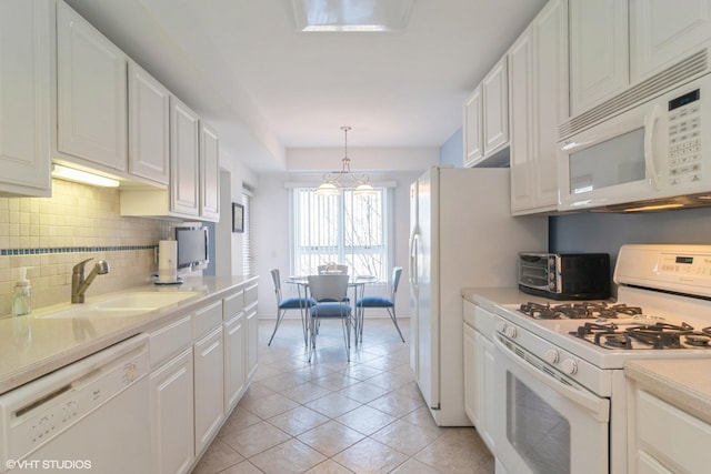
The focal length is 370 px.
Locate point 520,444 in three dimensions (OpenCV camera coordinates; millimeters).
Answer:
(663, 835, 1500)

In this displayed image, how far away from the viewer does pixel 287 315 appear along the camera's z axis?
5.71 m

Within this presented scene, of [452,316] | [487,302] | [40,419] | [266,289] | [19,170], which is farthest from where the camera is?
[266,289]

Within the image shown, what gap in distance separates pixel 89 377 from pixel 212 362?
3.48 feet

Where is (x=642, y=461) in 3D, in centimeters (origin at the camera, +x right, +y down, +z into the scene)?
(73, 57, 95)

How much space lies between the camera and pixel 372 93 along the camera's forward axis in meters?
3.23

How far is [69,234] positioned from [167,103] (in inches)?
36.8

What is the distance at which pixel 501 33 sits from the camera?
7.44ft

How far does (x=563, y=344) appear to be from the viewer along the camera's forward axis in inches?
46.6

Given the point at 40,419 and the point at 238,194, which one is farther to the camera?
the point at 238,194

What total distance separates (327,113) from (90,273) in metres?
2.58

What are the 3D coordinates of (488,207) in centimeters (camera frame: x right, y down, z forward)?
(84, -19, 237)

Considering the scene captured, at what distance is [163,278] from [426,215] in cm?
187

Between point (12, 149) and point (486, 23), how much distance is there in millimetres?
2297

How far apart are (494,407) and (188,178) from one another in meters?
2.35

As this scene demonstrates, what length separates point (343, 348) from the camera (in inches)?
163

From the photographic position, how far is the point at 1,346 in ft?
3.40

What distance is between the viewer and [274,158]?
4.56 metres

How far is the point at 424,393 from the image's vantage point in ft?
8.56

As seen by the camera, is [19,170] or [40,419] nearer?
[40,419]

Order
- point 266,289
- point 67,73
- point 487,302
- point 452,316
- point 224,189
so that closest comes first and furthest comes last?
1. point 67,73
2. point 487,302
3. point 452,316
4. point 224,189
5. point 266,289

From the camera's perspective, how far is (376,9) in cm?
192

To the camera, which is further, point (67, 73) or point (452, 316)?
point (452, 316)
